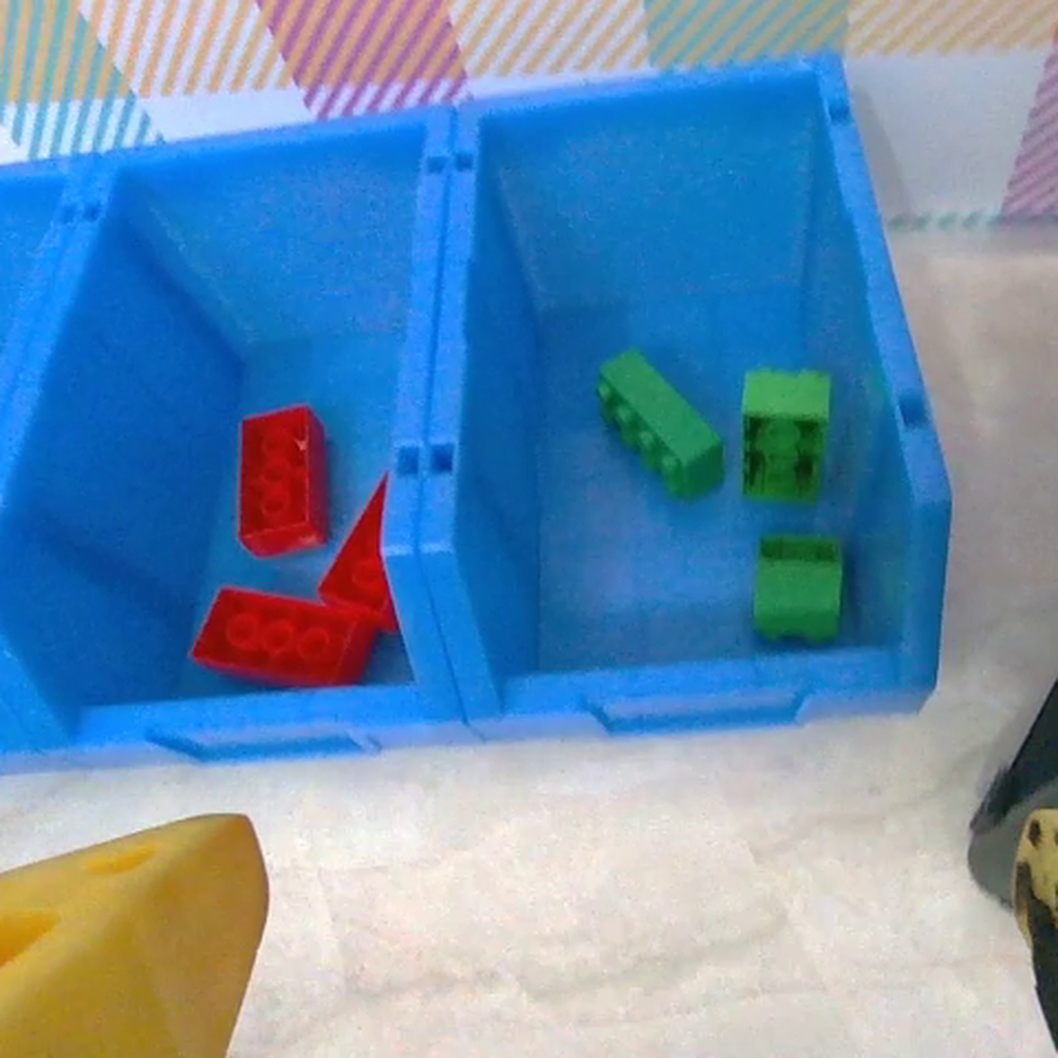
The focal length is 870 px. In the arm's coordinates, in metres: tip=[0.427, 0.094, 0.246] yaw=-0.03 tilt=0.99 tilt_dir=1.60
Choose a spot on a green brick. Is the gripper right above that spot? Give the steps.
Green brick: at (799, 567)
Spot straight below the gripper: (699, 979)
Offset right in the image ≈ 0.044 m
Offset up in the image ≈ 0.134 m
Image right, in the arm's axes = (cos(yaw), sin(yaw)) = (cos(-0.03), sin(-0.03)) = (1.000, -0.030)
Image up, in the arm's axes = (-sin(yaw), cos(yaw)) = (0.030, 1.000)
Move = offset right · image right + offset up · image up = 0.044 · (1.000, -0.030) + 0.134 · (0.030, 1.000) = (0.048, 0.133) m
New position = tip + move = (0.427, 0.094) + (0.048, 0.133) = (0.475, 0.227) m
Length of the move = √(0.048² + 0.133²) = 0.141 m
Lined up (within 0.02 m)? 0.141 ≥ 0.02, so no
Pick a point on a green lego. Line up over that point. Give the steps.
Green lego: at (675, 441)
Spot straight below the gripper: (699, 979)
Offset right in the image ≈ 0.001 m
Offset up in the image ≈ 0.193 m
Image right, in the arm's axes = (cos(yaw), sin(yaw)) = (cos(-0.03), sin(-0.03)) = (1.000, -0.030)
Image up, in the arm's axes = (-sin(yaw), cos(yaw)) = (0.030, 1.000)
Move = offset right · image right + offset up · image up = 0.001 · (1.000, -0.030) + 0.193 · (0.030, 1.000) = (0.007, 0.193) m
New position = tip + move = (0.427, 0.094) + (0.007, 0.193) = (0.434, 0.287) m
Length of the move = √(0.007² + 0.193²) = 0.193 m
Lined up before the move (within 0.02 m)? 0.193 ≥ 0.02, so no
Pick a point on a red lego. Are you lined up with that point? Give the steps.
Red lego: at (285, 441)
Spot straight below the gripper: (699, 979)
Offset right in the image ≈ -0.174 m
Offset up in the image ≈ 0.215 m
Image right, in the arm's axes = (cos(yaw), sin(yaw)) = (cos(-0.03), sin(-0.03)) = (1.000, -0.030)
Image up, in the arm's axes = (-sin(yaw), cos(yaw)) = (0.030, 1.000)
Move = offset right · image right + offset up · image up = -0.174 · (1.000, -0.030) + 0.215 · (0.030, 1.000) = (-0.168, 0.220) m
New position = tip + move = (0.427, 0.094) + (-0.168, 0.220) = (0.259, 0.314) m
Length of the move = √((-0.168)² + 0.220²) = 0.277 m
Lined up (within 0.02 m)? 0.277 ≥ 0.02, so no
